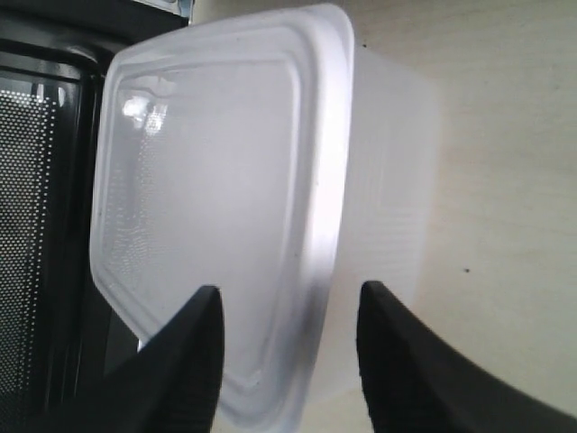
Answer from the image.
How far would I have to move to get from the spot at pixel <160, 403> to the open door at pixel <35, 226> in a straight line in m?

0.244 m.

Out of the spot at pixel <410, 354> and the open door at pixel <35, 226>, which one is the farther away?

The open door at pixel <35, 226>.

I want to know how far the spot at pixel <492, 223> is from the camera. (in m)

0.143 m.

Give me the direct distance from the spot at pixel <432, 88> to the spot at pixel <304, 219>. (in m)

0.076 m.

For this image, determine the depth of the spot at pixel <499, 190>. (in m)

0.141 m.

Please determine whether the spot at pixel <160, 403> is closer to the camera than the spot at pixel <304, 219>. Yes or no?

Yes.

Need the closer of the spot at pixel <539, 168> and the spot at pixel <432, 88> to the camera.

The spot at pixel <539, 168>.

